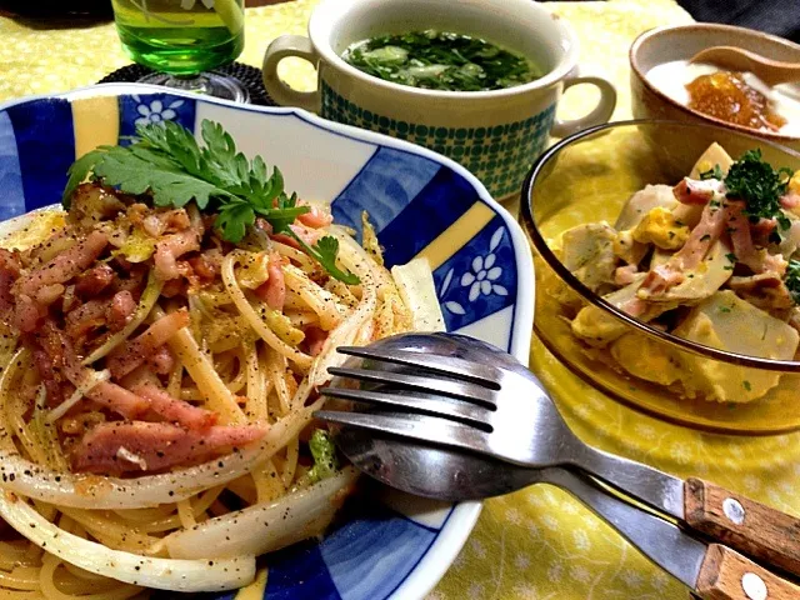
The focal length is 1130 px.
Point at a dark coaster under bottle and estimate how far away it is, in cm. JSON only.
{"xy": [230, 69], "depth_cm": 61.7}
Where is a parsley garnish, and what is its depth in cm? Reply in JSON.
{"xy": [201, 183], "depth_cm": 38.2}
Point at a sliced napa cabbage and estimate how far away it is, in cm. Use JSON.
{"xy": [419, 294], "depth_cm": 41.6}
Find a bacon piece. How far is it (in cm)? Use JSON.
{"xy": [155, 446], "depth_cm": 35.1}
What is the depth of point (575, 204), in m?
0.541
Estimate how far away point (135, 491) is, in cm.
35.0
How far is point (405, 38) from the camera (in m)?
0.573
